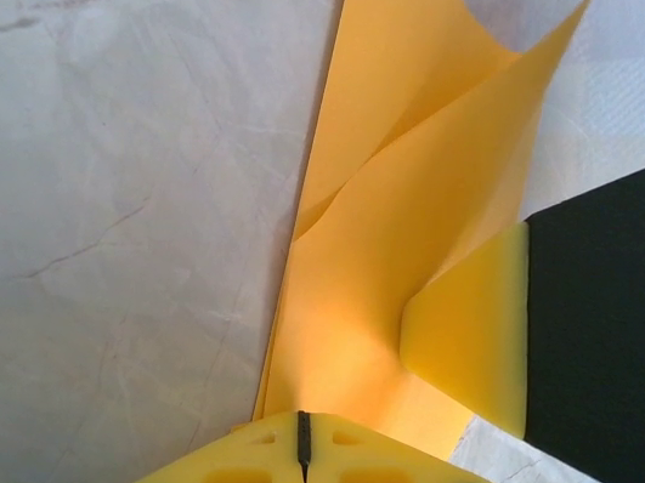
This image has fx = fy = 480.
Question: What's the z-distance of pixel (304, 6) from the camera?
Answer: 8.2 centimetres

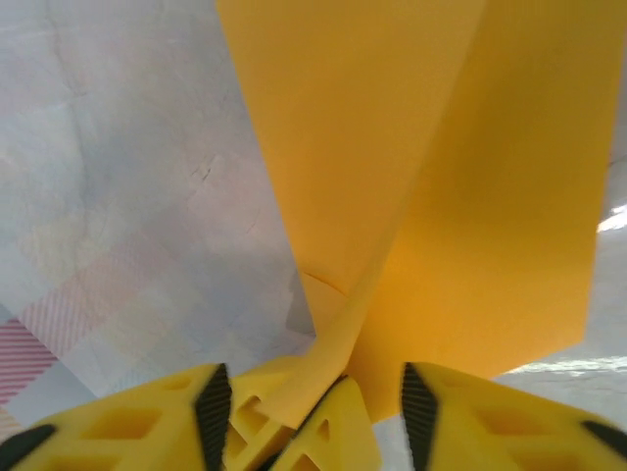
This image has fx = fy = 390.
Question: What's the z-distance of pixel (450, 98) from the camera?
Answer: 9.2 centimetres

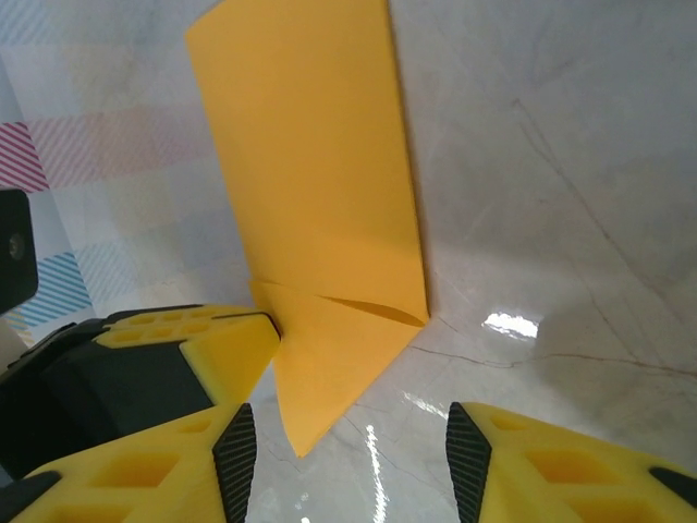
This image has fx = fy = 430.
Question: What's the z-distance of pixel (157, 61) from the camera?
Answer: 18.7 centimetres

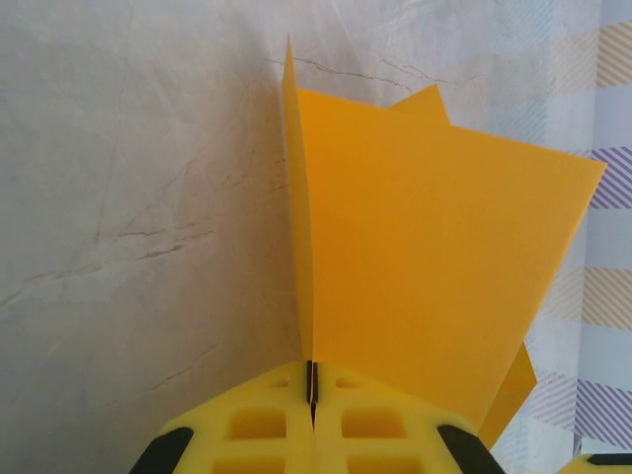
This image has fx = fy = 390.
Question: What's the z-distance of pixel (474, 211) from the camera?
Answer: 9.3 centimetres

